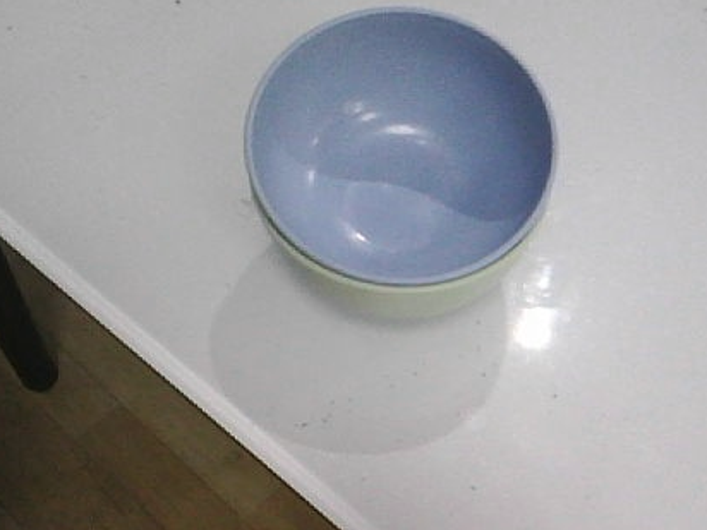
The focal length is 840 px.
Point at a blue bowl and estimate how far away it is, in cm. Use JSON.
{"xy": [400, 132], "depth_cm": 42.7}
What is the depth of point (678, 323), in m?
0.42
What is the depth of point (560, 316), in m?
0.41
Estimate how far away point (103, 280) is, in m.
0.41
